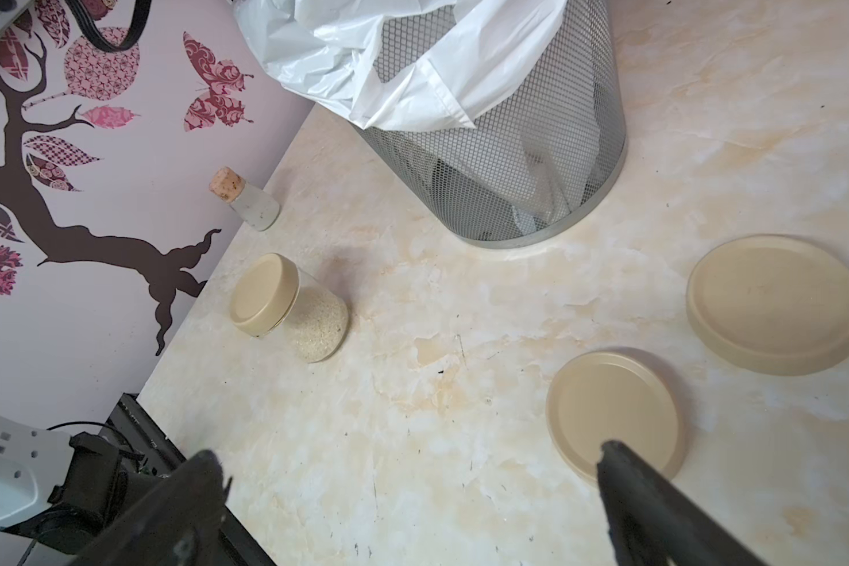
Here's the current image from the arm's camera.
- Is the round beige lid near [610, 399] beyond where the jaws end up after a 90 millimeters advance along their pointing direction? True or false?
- true
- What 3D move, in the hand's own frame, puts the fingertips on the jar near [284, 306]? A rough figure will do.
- The gripper should go 130 millimeters to the left, 135 millimeters down and 261 millimeters forward.
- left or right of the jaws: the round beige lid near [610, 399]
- Right, as far as I can tell.
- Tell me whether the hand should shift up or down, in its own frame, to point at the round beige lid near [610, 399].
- Move the gripper down.
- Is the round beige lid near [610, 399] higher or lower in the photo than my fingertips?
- The round beige lid near [610, 399] is higher in the photo.
